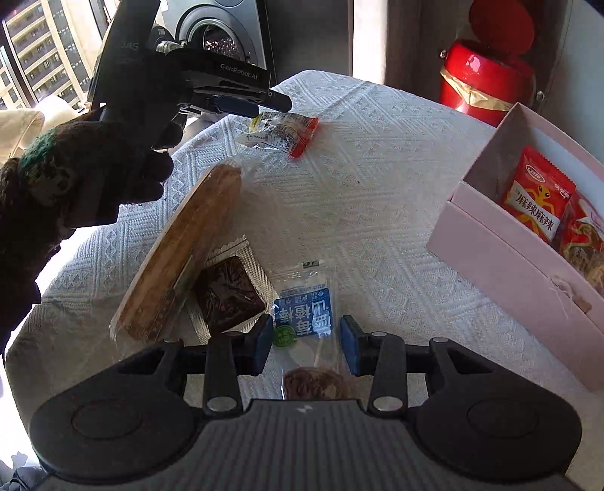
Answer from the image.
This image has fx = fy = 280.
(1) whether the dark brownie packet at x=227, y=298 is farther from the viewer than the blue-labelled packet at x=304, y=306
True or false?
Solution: true
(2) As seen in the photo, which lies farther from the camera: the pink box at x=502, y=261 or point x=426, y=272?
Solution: point x=426, y=272
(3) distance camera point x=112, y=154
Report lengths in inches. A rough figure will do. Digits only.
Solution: 5
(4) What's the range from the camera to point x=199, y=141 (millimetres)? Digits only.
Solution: 284
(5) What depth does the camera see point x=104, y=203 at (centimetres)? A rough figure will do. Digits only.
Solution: 14
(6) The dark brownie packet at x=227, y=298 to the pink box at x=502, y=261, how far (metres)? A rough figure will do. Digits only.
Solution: 0.18
